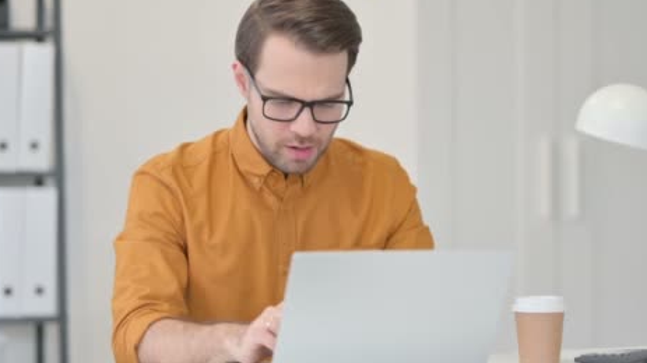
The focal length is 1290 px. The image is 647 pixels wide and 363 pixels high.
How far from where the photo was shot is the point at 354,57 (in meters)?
2.34

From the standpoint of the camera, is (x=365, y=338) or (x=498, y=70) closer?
(x=365, y=338)

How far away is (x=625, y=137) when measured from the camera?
6.77ft

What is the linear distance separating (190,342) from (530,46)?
194cm

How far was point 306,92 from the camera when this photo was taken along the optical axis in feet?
7.30

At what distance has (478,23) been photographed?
359 centimetres

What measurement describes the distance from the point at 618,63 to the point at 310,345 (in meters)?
2.29

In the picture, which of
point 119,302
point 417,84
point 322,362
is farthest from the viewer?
point 417,84

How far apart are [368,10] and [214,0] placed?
459mm

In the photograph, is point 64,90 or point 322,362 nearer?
point 322,362

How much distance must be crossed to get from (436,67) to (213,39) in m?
0.71

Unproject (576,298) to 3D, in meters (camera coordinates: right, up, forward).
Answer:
(0.73, -0.34, 3.71)

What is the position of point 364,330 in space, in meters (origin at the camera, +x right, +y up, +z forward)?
(0.05, -0.20, 1.74)

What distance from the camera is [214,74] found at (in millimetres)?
3833

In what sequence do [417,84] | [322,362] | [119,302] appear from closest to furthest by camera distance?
[322,362] < [119,302] < [417,84]

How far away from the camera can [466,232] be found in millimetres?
3588

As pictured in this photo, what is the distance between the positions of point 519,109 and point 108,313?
133 centimetres

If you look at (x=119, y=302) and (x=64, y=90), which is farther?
(x=64, y=90)

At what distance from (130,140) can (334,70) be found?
5.34 ft

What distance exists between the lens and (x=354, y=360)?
5.77ft

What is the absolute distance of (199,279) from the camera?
2.37 meters

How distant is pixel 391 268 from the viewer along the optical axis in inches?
67.3

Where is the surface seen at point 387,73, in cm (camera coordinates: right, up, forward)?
(18, 30, 361)
